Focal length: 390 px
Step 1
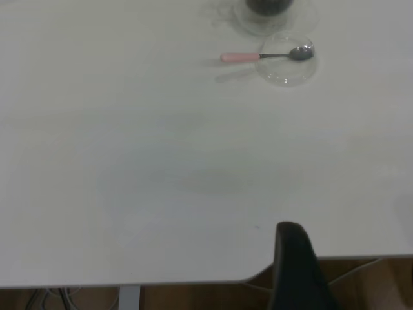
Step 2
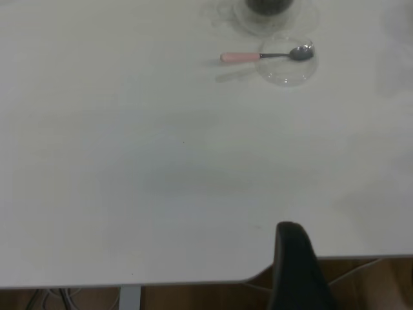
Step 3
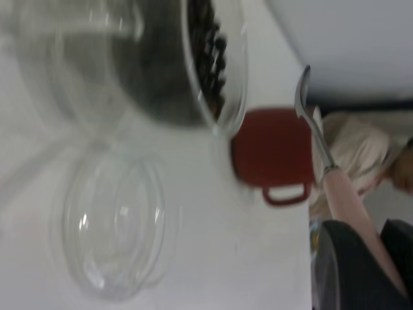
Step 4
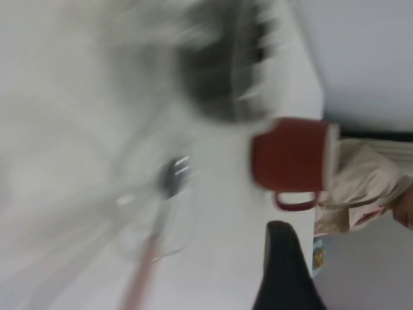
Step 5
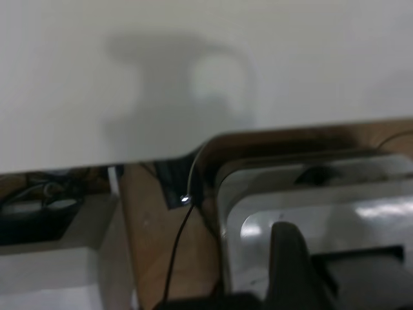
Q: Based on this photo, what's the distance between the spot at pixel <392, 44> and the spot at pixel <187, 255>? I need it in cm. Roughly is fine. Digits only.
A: 109
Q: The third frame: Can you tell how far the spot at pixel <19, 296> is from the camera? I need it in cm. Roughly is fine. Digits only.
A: 18
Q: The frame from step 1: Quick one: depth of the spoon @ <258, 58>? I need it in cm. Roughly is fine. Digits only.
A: 57
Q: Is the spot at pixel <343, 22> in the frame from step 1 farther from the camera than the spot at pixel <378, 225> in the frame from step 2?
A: Yes
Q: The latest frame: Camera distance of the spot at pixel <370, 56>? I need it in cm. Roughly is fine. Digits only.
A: 43
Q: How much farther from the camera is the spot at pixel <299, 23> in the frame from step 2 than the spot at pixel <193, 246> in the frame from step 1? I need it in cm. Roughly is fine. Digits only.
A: 14
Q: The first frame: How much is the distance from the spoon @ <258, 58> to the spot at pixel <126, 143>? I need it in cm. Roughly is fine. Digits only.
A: 22
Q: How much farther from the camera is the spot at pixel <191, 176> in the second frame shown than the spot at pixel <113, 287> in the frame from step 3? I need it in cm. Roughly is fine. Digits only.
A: 25
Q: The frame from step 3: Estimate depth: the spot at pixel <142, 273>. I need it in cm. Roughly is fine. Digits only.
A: 26
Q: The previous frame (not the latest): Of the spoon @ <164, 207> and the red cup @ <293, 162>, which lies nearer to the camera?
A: spoon
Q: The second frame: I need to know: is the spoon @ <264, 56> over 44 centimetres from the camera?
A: Yes
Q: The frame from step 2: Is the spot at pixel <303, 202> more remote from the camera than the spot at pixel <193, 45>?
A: No
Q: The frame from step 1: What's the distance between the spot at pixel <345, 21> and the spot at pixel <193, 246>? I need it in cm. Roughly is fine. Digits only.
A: 40
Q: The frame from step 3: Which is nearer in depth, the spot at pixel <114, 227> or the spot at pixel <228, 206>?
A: spot at pixel <114, 227>
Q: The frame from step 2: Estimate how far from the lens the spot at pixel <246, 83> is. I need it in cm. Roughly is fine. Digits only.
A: 55
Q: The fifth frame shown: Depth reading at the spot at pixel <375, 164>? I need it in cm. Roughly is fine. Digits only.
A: 102
